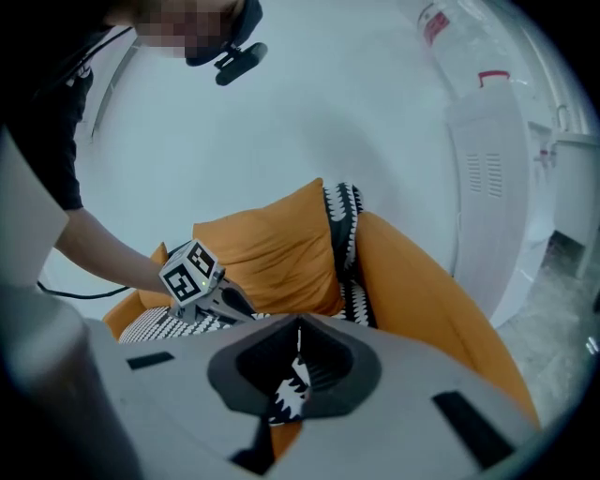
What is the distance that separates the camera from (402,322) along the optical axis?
127 millimetres

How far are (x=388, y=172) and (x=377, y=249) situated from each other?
0.337 m

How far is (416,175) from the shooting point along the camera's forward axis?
39.1 cm

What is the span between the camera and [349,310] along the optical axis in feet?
1.044

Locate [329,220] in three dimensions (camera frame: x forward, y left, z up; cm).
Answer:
(43.2, -9.0, 6.7)

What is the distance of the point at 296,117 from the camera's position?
394 millimetres

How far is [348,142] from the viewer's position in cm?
40.2

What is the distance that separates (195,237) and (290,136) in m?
0.512

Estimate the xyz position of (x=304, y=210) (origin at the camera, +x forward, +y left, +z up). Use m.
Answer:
(0.345, -0.008, 0.079)

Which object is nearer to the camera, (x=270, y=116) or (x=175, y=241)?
(x=270, y=116)

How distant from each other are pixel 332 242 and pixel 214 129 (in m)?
0.660

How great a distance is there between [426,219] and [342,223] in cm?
36.6

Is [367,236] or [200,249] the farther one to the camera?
[367,236]

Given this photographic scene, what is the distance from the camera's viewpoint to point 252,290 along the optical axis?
1.192 ft

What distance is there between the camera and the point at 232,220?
0.426m

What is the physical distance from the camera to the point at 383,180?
0.427 m

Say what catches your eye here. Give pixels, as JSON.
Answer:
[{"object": "tall white appliance", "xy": [487, 169]}]

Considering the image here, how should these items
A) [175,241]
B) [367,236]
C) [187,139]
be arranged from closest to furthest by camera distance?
[367,236]
[187,139]
[175,241]
